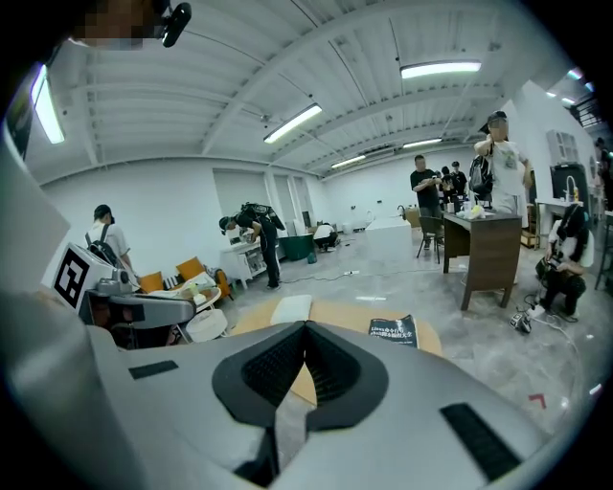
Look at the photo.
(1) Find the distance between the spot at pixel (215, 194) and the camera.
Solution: Approximately 2.53 m.
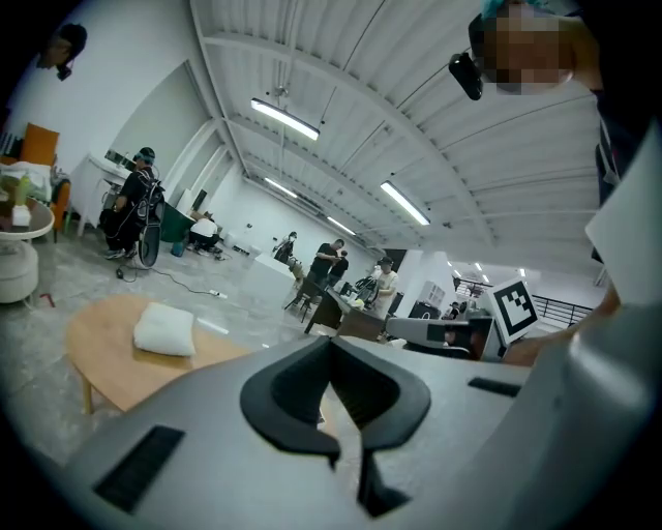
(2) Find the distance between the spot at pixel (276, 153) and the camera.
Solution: Approximately 3.24 m.
